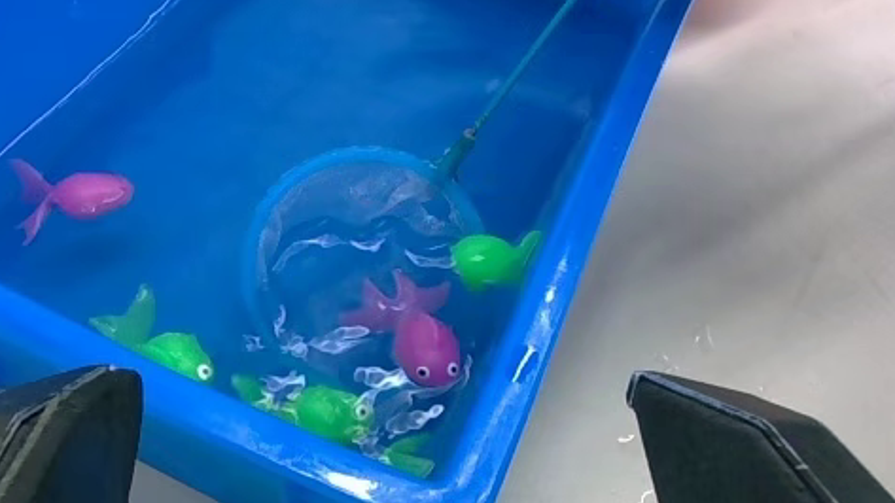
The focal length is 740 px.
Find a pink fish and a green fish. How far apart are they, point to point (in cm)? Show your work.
Pink fish: at (86, 195), depth ≈ 22.0 cm
Green fish: at (485, 258), depth ≈ 21.1 cm
Gap across the image ≈ 11.9 cm
Depth gap = 22.0 - 21.1 = 0.9 cm
Distance = √(gap across the image² + depth gap²) = √(11.9² + 0.9²) = 11.9 cm
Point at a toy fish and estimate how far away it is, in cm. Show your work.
Position in the image: (328, 413)
Edges: (234, 381), (372, 427)
Apparent size = √((372 - 234)² + (427 - 381)²) = 145 px
True size ≈ 4.0 cm
Depth = focal length × true size / apparent size = 740 × 4.0 / 145 = 20.4 cm
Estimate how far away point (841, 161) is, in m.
0.312
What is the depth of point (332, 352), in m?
0.207
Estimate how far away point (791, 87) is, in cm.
33.5
